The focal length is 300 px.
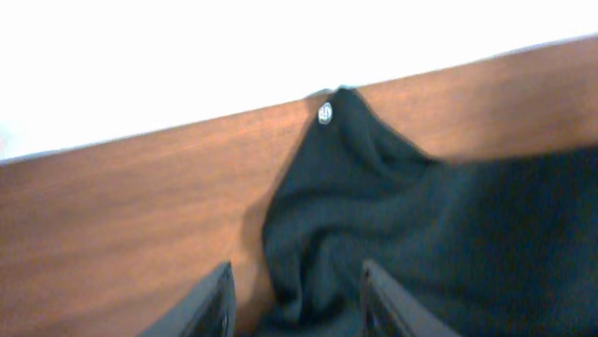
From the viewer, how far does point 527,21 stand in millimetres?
335

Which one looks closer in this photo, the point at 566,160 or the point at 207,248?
the point at 207,248

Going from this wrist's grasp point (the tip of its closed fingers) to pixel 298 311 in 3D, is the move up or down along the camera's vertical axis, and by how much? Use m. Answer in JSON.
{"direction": "down", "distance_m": 0.091}

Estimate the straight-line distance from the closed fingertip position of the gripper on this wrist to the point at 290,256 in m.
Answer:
0.194

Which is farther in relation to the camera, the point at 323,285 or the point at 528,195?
the point at 528,195

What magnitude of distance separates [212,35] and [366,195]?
219 mm

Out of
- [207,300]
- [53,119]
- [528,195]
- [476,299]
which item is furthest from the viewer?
[528,195]

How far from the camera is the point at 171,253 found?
10.77 inches

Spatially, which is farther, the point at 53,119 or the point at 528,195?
the point at 528,195

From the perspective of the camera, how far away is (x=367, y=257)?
292mm

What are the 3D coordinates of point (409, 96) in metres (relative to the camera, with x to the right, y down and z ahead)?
(0.126, -0.083, 0.350)

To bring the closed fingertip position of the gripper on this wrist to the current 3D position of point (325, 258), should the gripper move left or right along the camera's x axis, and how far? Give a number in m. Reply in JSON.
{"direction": "right", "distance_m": 0.025}

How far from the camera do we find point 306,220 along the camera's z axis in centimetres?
29.5

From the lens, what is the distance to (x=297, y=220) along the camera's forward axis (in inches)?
11.55

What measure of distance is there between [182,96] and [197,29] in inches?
2.58

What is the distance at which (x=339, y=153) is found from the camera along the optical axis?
31.9 centimetres

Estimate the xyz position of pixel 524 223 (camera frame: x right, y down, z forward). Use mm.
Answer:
(243, 58, 326)

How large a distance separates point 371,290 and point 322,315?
0.206 metres

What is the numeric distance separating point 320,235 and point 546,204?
261 millimetres

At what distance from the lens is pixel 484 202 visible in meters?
0.326

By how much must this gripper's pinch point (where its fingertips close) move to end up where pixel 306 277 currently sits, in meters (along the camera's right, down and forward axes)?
(0.006, 0.066, 0.184)

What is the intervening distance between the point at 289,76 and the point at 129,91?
5.97 inches

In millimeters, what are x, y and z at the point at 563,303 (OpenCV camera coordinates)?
(268, 137, 306)

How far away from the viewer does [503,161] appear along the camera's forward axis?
0.344 meters

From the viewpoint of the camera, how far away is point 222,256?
10.97 inches

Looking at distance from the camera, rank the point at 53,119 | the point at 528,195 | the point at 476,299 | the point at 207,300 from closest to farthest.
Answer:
the point at 207,300 < the point at 53,119 < the point at 476,299 < the point at 528,195

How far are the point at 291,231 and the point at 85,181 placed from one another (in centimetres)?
19.8
